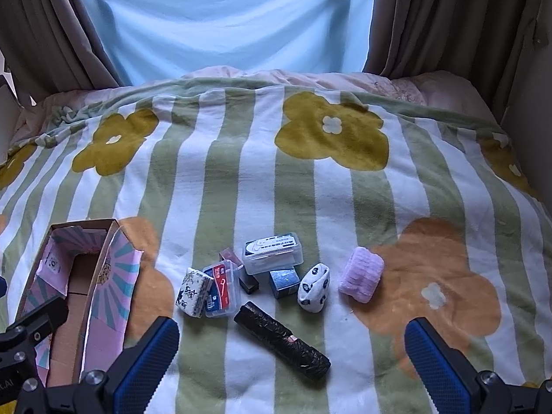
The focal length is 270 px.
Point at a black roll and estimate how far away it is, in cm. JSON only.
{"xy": [281, 346], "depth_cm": 34.2}
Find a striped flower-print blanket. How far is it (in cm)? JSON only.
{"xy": [290, 208], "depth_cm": 46.4}
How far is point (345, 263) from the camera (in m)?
0.42
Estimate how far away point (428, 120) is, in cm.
58.5
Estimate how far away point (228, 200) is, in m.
0.48
